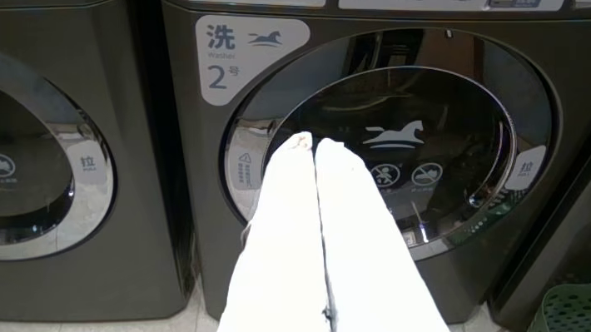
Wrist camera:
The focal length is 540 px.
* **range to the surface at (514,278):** 1275 millimeters
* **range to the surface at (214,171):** 936 millimeters
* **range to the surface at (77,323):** 1305 millimeters
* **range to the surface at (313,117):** 857 millimeters
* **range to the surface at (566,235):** 1099 millimeters
